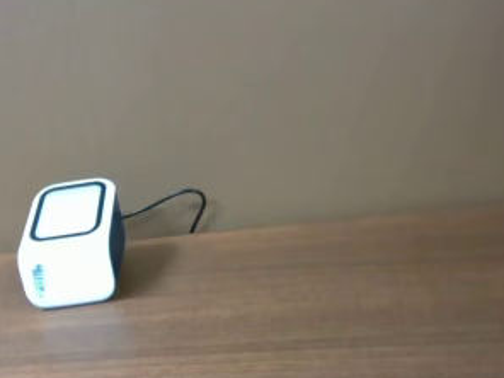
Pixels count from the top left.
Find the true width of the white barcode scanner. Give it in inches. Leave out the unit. 3.9
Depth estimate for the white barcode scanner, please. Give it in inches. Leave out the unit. 20.6
